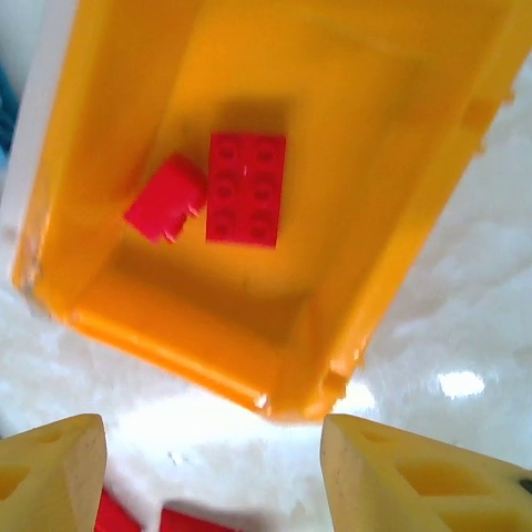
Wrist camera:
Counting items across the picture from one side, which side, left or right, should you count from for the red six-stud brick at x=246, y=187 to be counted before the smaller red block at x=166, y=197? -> right
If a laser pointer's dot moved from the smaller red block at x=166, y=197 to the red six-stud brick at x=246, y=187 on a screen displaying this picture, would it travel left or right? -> right
